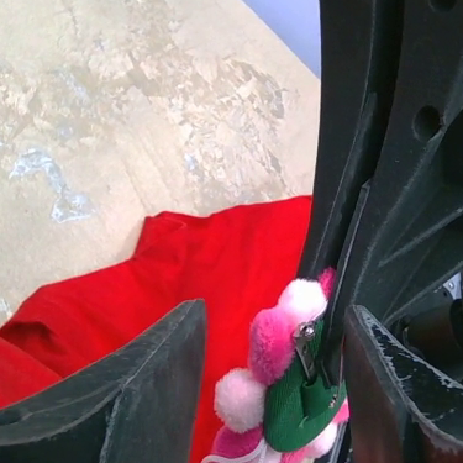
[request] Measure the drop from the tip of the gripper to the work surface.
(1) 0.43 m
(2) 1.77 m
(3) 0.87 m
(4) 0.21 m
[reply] (4) 0.21 m
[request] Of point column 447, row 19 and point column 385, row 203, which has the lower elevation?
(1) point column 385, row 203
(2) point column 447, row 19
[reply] (1) point column 385, row 203
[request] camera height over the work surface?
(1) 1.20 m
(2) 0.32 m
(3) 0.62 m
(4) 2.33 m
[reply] (2) 0.32 m
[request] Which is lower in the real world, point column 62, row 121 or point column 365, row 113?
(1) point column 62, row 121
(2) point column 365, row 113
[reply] (1) point column 62, row 121
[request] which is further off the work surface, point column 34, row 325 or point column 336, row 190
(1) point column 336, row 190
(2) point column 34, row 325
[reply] (1) point column 336, row 190
